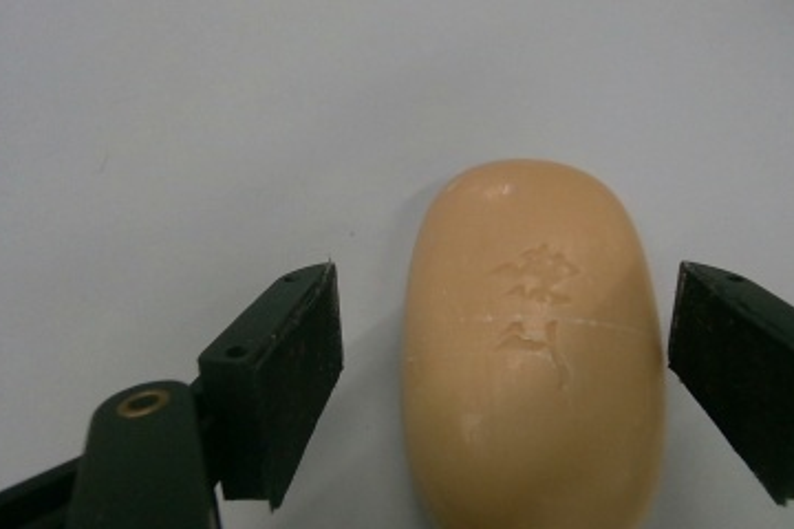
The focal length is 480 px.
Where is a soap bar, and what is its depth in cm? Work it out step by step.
Location: (532, 366)
Edges: (404, 344), (660, 344)
Span in the image = 660 - 404 = 256 px
True span ≈ 5.1 cm
Depth = focal length · true span / span in the image = 480 · 5.1 / 256 = 9.6 cm
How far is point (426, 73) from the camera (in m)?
0.160
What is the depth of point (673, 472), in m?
0.111
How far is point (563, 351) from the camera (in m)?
0.095
